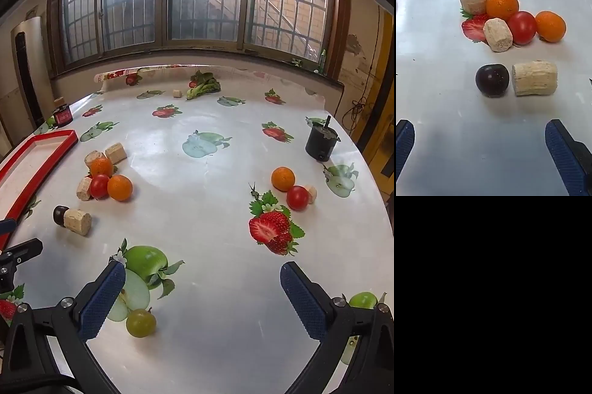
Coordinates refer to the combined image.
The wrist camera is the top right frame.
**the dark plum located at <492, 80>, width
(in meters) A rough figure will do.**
0.03 meters, roughly.

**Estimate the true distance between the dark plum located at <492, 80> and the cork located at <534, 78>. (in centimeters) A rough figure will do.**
It's about 4 centimeters.

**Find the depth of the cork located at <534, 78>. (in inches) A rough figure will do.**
Approximately 6 inches.

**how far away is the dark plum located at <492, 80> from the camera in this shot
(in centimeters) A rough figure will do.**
The camera is 16 centimeters from the dark plum located at <492, 80>.

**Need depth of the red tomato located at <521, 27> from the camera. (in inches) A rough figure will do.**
It's 8 inches away.

